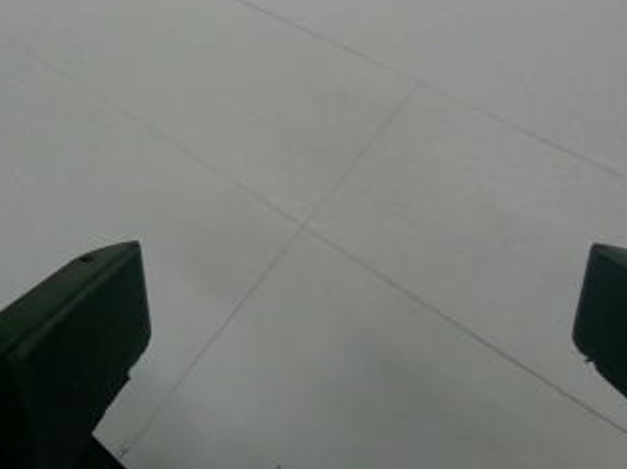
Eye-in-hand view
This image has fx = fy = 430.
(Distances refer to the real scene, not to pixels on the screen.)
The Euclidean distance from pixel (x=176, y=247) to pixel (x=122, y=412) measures 6.7 cm.
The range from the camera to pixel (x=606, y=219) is 17.1 cm.
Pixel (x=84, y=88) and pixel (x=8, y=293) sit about 11.1 cm from each other.
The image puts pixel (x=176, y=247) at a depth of 18.6 cm.
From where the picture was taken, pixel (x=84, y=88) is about 22.8 cm away.
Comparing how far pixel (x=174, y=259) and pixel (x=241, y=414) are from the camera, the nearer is pixel (x=241, y=414).
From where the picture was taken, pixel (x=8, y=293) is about 18.4 cm away.
